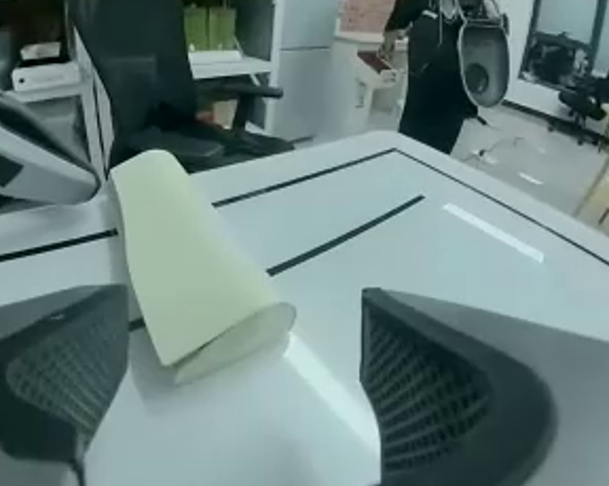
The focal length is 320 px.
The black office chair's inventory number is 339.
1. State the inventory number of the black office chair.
339
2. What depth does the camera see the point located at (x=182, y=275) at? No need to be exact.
149 millimetres.
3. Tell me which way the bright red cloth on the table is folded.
The cloth is pale yellow-green, not red.
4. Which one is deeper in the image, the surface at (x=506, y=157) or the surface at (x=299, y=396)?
The surface at (x=506, y=157).
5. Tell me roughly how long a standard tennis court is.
A standard tennis court is about 23.8 metres (78 feet) long.
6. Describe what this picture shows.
A pale yellow-green folded sheet of material lies on a white table with black lines between two dark gripper fingers, with a black office chair and a person in dark clothing in the background.
